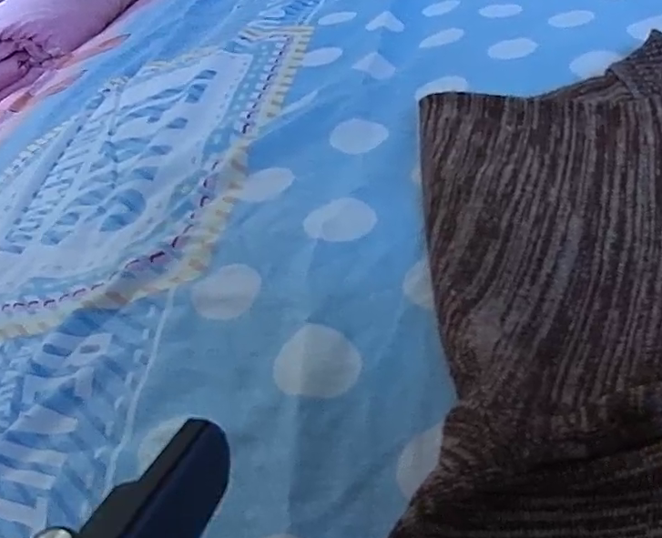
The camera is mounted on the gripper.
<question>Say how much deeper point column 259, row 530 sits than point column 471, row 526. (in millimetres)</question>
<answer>21mm</answer>
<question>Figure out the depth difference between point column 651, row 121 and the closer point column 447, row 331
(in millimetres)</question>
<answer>37mm</answer>
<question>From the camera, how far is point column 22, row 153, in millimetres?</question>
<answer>475mm</answer>
